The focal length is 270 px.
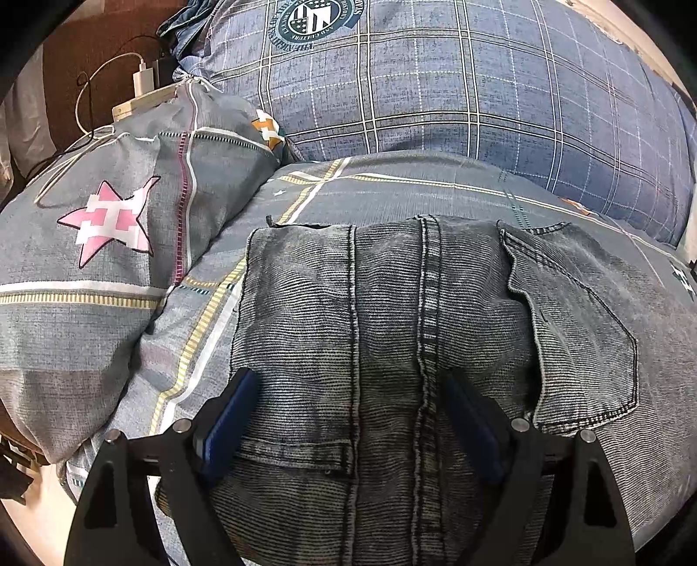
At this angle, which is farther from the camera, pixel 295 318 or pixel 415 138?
pixel 415 138

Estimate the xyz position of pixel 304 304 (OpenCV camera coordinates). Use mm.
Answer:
(-20, 2, 120)

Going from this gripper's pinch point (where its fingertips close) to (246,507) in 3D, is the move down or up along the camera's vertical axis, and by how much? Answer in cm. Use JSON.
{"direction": "down", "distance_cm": 3.9}

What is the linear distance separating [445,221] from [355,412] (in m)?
0.11

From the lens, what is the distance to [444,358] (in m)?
0.10

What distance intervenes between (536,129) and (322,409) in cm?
46.5

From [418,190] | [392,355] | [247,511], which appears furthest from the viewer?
[418,190]

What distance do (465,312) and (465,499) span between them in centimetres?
7.7

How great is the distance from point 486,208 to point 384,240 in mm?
174

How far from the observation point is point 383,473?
7.8 centimetres

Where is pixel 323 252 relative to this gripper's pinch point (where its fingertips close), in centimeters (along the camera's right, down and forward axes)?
(-1.2, -5.8, 0.1)

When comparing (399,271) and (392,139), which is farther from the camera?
(392,139)

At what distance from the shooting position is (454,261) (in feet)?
0.39

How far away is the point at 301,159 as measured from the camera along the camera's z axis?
39.3cm

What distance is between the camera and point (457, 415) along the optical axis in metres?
0.08

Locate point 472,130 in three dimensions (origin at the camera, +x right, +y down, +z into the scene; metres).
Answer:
(0.184, -0.249, 0.306)

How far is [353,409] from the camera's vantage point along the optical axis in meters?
0.09

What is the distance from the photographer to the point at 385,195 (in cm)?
25.9

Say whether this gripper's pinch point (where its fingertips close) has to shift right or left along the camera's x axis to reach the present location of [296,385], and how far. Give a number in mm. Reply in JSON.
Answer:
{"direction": "left", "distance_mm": 20}

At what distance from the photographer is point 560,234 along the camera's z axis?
17.9 cm

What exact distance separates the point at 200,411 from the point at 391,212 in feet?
0.71

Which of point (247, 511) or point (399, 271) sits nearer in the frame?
point (247, 511)

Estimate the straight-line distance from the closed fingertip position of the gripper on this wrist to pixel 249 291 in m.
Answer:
0.06

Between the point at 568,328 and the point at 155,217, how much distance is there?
0.959 feet

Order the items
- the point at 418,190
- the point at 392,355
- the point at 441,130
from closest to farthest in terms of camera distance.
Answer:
the point at 392,355, the point at 418,190, the point at 441,130

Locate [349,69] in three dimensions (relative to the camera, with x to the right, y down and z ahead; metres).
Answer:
(0.002, -0.337, 0.285)

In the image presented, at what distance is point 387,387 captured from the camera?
3.83 inches
